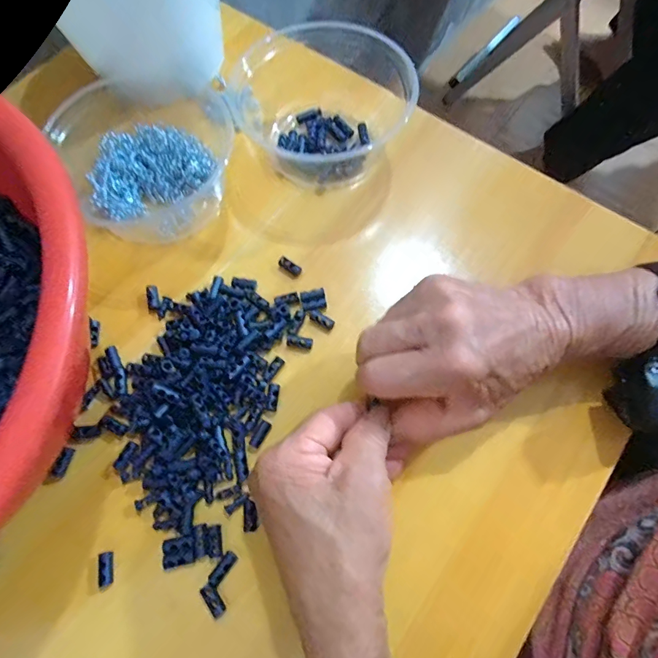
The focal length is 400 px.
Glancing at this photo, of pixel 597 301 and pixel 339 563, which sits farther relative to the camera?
pixel 597 301

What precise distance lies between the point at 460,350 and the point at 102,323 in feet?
0.825

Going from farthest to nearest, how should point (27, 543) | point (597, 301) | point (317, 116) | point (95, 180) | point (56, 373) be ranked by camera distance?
point (27, 543)
point (317, 116)
point (95, 180)
point (597, 301)
point (56, 373)

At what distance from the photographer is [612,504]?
27.3 centimetres

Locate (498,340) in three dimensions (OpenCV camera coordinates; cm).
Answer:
(8.7, 0.6, 20.7)

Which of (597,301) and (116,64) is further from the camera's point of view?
(116,64)

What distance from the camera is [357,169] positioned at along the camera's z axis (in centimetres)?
33.7

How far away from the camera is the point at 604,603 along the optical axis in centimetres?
23.8

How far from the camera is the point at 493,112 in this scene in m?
1.066

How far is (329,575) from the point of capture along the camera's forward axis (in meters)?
0.173

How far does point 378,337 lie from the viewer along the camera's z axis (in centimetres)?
22.0

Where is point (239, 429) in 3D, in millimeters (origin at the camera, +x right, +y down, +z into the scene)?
(-58, 65, 260)

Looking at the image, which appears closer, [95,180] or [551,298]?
[551,298]

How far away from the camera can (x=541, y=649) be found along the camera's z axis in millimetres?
251

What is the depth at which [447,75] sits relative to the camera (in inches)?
45.72

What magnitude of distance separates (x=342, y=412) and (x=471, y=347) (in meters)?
0.081

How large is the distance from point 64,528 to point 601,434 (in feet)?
1.657

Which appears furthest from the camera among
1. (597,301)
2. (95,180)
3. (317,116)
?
(317,116)

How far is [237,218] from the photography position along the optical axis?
0.328 meters

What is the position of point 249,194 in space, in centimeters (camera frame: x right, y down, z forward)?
(-6.6, -11.1, 33.2)

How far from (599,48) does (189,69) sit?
1.122 m

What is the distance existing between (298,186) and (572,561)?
0.339 metres

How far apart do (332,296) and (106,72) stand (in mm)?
277
